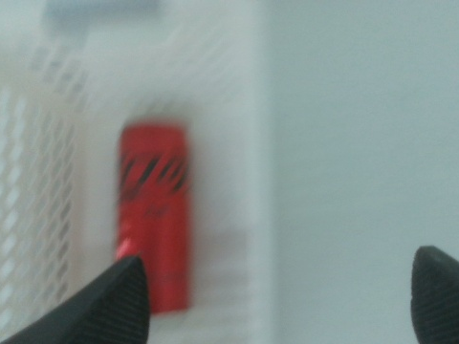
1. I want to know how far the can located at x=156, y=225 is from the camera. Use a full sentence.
Looking through the camera, the can located at x=156, y=225 is about 28.6 cm away.
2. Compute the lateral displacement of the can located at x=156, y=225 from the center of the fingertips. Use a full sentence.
Centering the tool tip on the can located at x=156, y=225 calls for a sideways translation of 7.6 cm to the left.
